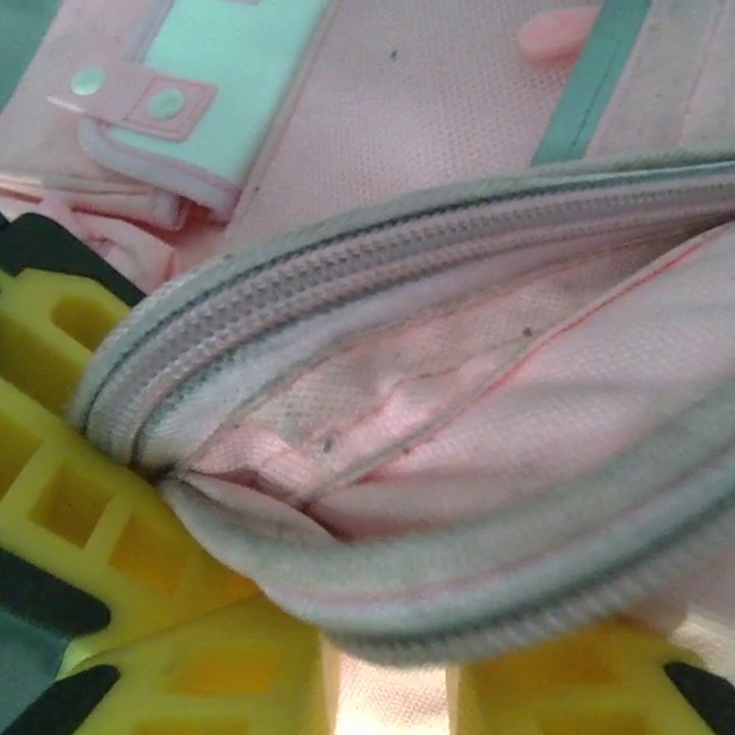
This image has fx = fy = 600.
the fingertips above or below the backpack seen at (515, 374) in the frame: below
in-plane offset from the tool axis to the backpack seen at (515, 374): 1.4 cm to the right / 4.1 cm up
